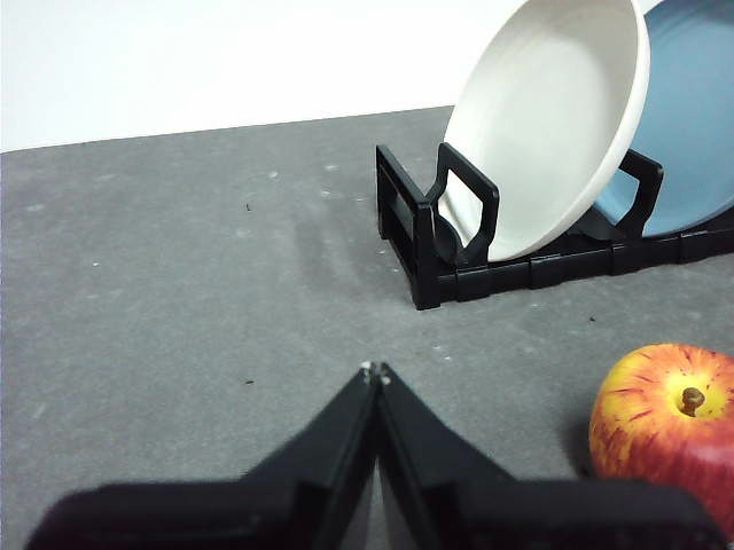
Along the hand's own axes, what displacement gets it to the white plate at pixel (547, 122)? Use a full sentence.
To touch the white plate at pixel (547, 122), the robot must shift its gripper 12.4 cm to the right, 4.4 cm up and 27.9 cm forward.

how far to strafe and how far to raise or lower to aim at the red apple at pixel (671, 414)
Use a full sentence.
Relative to where the gripper currently aims, the red apple at pixel (671, 414) lies 10.8 cm to the right and 4.3 cm down.

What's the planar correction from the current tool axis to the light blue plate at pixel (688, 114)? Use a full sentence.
Centering the claw on the light blue plate at pixel (688, 114) means moving it 23.8 cm to the right and 4.8 cm up.

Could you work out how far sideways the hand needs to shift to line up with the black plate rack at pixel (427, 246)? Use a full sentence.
The left/right gap between the gripper fingers and the black plate rack at pixel (427, 246) measures 3.4 cm to the right.

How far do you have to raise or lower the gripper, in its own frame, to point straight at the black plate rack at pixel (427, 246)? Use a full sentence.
The TCP, moving up or down in the tool frame to center on the black plate rack at pixel (427, 246), needs to go 2.9 cm down.

